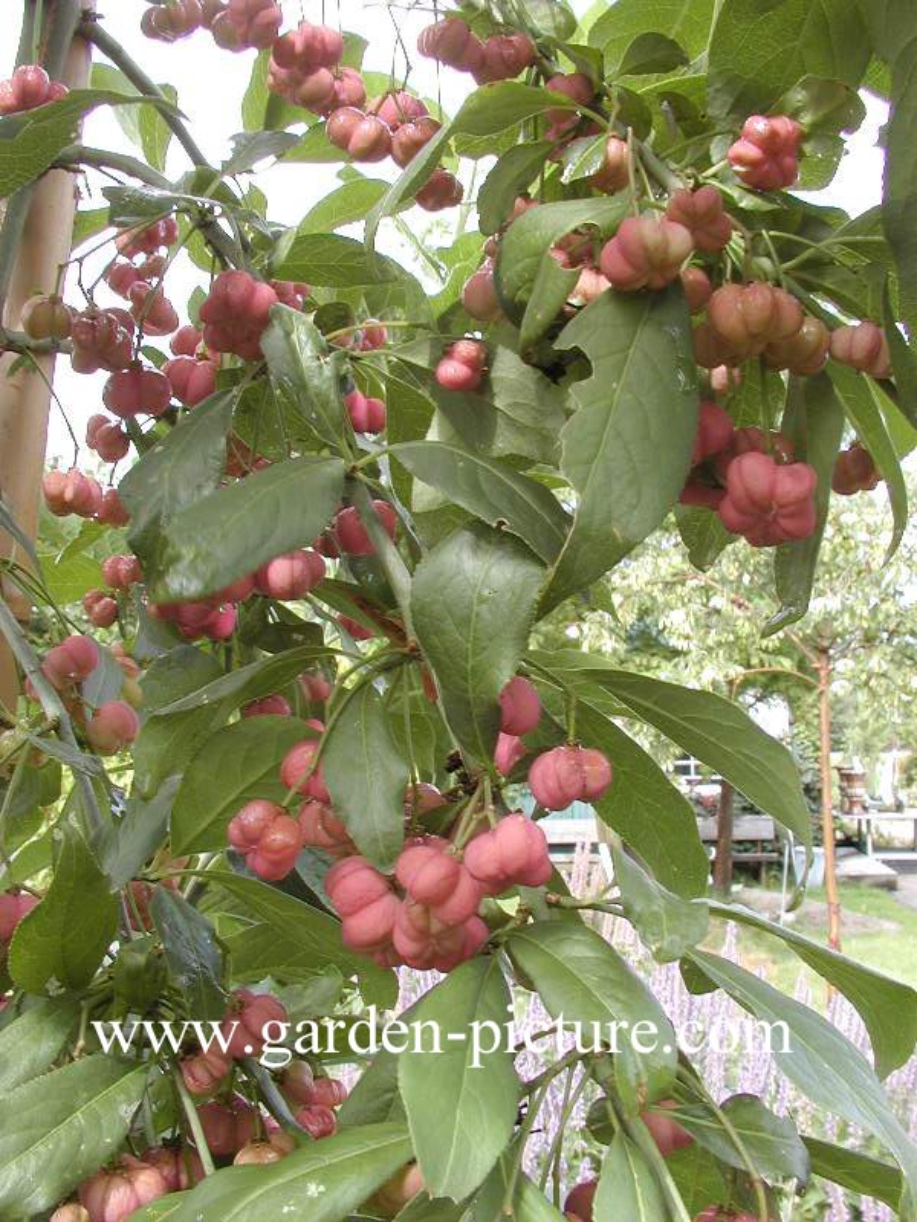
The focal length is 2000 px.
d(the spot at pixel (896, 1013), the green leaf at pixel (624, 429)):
14.5 cm.
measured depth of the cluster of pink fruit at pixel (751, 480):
38.3 cm.
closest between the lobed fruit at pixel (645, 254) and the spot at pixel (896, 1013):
The lobed fruit at pixel (645, 254).
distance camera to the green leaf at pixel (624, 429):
36.2 cm.
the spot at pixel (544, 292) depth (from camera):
37.2 cm.
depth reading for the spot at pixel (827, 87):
38.2 cm.
